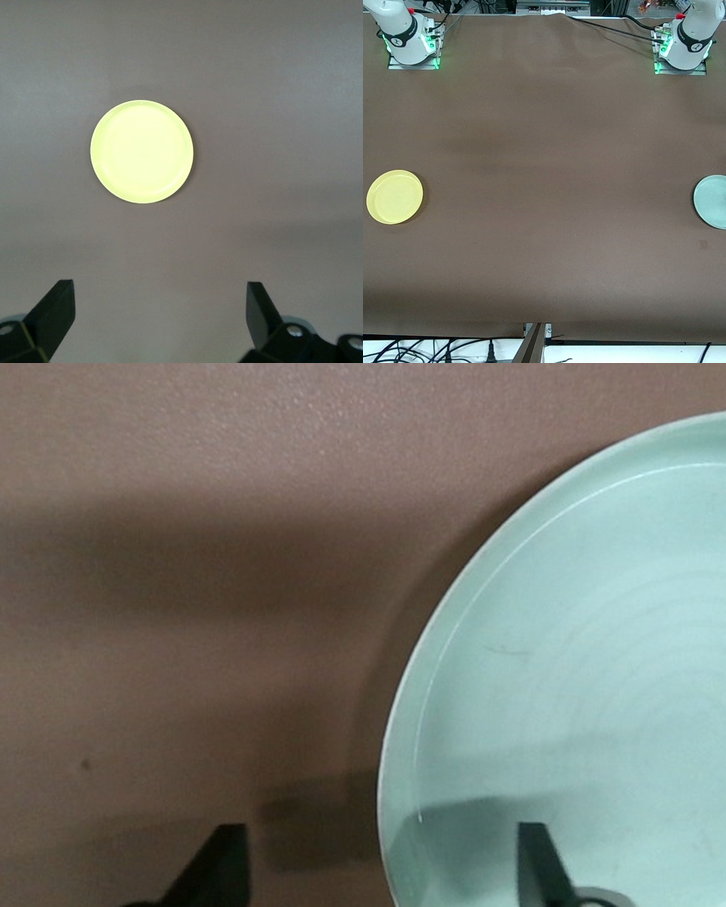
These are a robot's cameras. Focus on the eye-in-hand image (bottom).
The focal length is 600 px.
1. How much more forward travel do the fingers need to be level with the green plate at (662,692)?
About 0.005 meters
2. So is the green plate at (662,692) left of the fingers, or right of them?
Right
